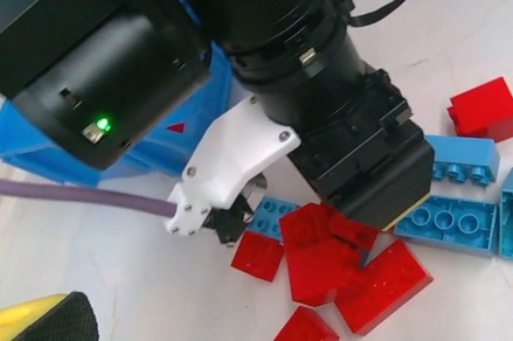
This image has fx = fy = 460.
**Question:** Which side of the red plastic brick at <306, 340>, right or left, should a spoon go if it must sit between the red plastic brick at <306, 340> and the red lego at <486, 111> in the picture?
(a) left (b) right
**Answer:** (b) right

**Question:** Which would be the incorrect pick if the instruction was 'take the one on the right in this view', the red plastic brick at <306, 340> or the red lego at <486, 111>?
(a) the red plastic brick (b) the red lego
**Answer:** (a) the red plastic brick

